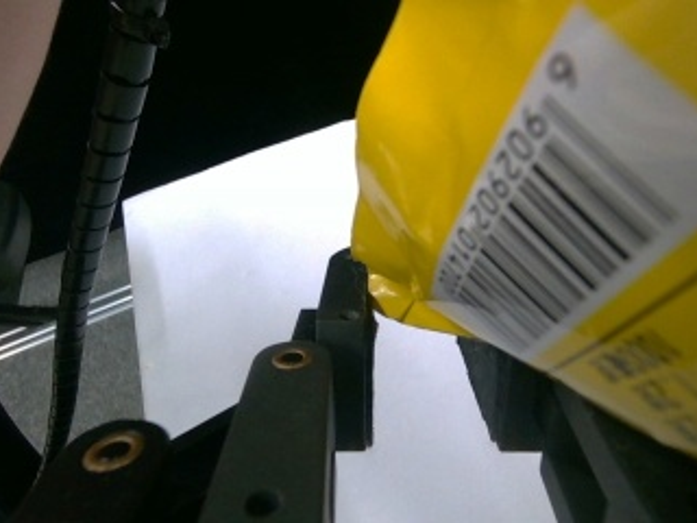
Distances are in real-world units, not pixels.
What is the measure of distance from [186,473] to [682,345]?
0.06 metres

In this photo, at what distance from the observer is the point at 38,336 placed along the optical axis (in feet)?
3.71

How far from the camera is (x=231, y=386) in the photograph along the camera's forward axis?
242 mm

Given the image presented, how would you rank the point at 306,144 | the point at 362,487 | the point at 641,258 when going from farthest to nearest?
the point at 306,144 > the point at 362,487 > the point at 641,258

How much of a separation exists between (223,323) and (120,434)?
0.21m

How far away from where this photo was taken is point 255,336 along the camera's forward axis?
0.26 metres

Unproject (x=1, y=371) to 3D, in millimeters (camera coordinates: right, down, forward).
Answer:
(-762, 242, 1090)

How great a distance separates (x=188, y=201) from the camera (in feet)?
1.13

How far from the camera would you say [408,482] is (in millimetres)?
197

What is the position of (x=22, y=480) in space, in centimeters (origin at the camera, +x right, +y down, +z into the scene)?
(-21.4, 14.5, 32.6)

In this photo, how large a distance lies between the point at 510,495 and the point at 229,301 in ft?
0.58

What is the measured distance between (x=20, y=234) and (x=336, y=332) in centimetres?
20.7

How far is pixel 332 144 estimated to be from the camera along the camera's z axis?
35.6 cm

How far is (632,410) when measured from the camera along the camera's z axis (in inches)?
2.19

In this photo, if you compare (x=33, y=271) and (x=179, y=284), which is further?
(x=33, y=271)

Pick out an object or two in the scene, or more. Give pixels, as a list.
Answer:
- barcode [573, 186]

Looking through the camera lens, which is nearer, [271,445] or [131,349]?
[271,445]

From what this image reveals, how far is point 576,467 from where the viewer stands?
68 millimetres
